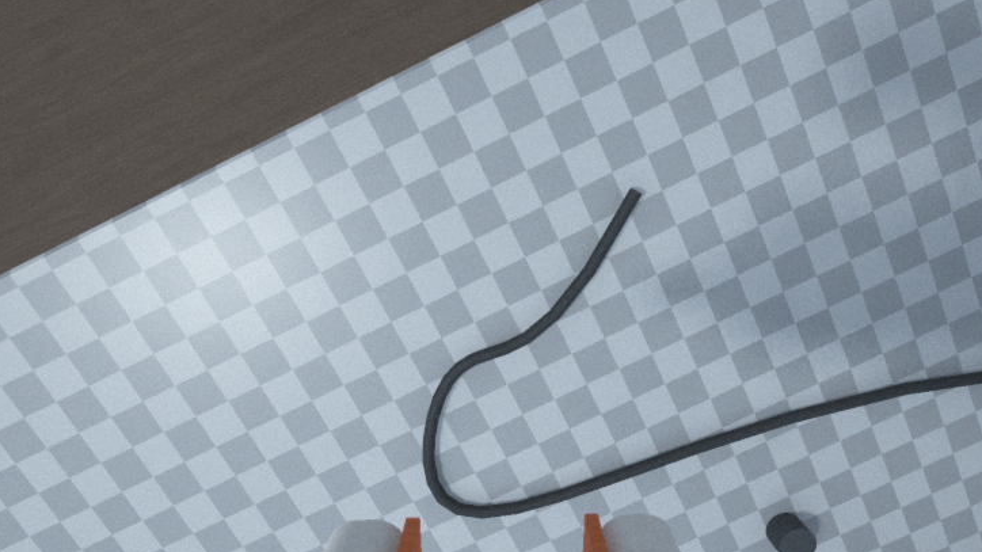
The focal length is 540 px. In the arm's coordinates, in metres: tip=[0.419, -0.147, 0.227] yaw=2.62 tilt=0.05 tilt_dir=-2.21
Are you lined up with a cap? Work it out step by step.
Cap: pixel (791, 537)
Going straight down, the gripper lands at: (500, 333)
Offset right in the image ≈ 0.130 m
Offset up in the image ≈ -0.092 m
Image right, in the arm's axes = (cos(yaw), sin(yaw)) = (cos(2.62), sin(2.62)) = (-0.867, 0.498)
Image up, in the arm's axes = (-sin(yaw), cos(yaw)) = (-0.498, -0.867)
Move = offset right · image right + offset up · image up = 0.130 · (-0.867, 0.498) + (-0.092) · (-0.498, -0.867) = (-0.067, 0.145) m
New position = tip + move = (0.419, -0.147) + (-0.067, 0.145) = (0.352, -0.002) m
Length of the move = √((-0.067)² + 0.145²) = 0.160 m
Lined up (within 0.02 m)? 0.160 ≥ 0.02, so no
